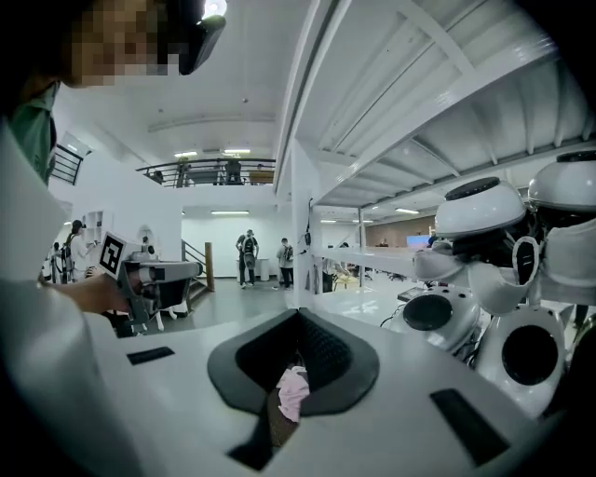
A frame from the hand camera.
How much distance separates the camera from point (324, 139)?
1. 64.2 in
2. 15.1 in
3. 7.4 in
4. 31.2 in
1
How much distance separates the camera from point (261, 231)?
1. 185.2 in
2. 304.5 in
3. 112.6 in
1
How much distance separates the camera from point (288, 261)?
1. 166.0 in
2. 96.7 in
1
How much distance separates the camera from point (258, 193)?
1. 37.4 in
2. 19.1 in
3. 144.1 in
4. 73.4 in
3
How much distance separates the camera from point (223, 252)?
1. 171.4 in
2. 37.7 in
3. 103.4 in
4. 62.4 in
1
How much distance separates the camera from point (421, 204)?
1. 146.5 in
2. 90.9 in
1
